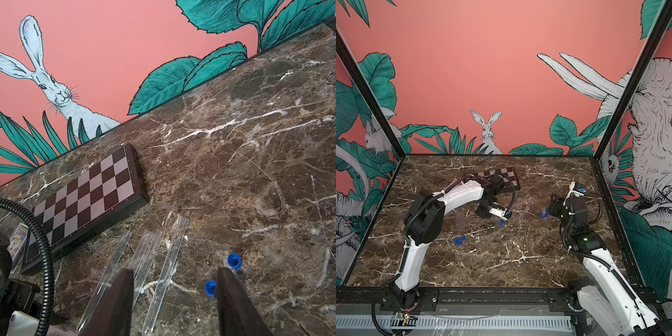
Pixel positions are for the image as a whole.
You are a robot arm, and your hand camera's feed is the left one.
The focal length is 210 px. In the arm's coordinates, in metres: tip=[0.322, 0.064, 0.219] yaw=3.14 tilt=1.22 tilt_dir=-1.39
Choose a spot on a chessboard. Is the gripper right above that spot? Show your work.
Chessboard: pixel (88, 196)
Where the gripper would land: (256, 322)
Gap right in the picture ≈ -0.279 m
Gap up in the picture ≈ 0.199 m
Picture right, in the arm's axes = (cos(yaw), sin(yaw)) = (cos(3.14), sin(3.14)) = (-1.000, 0.002)
Picture up, in the arm's axes = (-sin(yaw), cos(yaw)) = (-0.002, -1.000)
Move = gap right × picture right + gap up × picture up = -0.279 × (-1.000, 0.002) + 0.199 × (-0.002, -1.000) = (0.279, -0.200) m
Goal = tip + move = (0.322, 0.064) + (0.279, -0.200) = (0.601, -0.136) m
Distance to move = √(0.279² + (-0.200)²) = 0.343 m
Lined up (within 0.02 m)? 0.343 ≥ 0.02, so no
